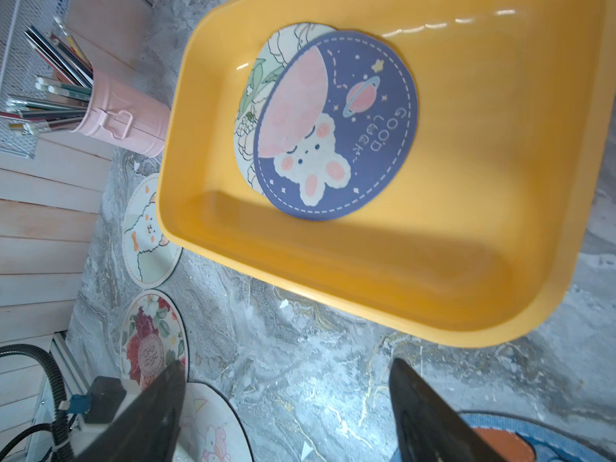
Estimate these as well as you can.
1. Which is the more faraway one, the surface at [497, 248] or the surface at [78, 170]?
The surface at [78, 170].
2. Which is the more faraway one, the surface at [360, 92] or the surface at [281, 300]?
The surface at [281, 300].
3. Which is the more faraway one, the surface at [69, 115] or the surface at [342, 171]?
The surface at [69, 115].
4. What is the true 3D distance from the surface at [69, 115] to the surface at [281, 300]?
About 34.9 centimetres.
